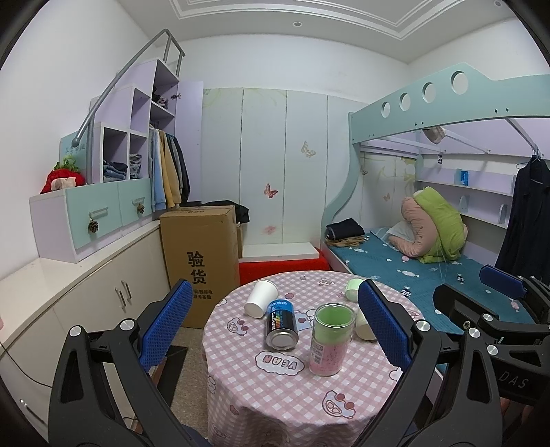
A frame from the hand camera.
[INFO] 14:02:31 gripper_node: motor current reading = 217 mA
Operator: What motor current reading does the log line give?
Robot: The log line gives a motor current of 217 mA.
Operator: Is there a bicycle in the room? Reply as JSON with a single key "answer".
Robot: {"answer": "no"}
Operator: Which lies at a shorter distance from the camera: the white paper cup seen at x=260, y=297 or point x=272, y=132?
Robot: The white paper cup seen at x=260, y=297.
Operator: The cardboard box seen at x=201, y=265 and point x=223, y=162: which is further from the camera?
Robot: Point x=223, y=162.
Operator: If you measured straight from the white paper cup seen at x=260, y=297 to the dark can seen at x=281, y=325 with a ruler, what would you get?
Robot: 5 inches.
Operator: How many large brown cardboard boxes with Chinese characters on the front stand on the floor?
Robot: There is one such box.
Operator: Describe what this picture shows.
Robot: A gripper with blue pads faces a table with a pink checked cloth, holding a can, a green-topped container and white cups, in a bedroom with a raised bed, shelves and hanging clothes.
